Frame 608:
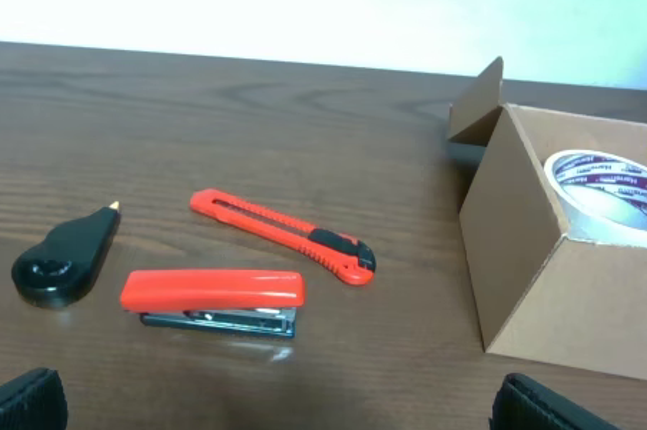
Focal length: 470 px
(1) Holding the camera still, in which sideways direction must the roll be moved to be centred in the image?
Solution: left
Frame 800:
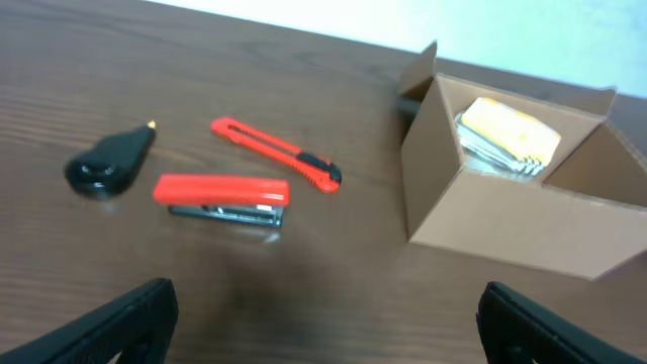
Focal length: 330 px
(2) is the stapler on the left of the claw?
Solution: yes
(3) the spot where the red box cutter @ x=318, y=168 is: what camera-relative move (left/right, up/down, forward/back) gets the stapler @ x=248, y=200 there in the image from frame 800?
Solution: right by 5.2 cm, up by 2.8 cm, forward by 6.9 cm
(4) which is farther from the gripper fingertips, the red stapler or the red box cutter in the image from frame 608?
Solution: the red box cutter
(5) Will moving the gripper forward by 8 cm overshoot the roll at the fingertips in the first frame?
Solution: no
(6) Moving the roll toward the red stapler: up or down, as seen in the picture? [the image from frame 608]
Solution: down
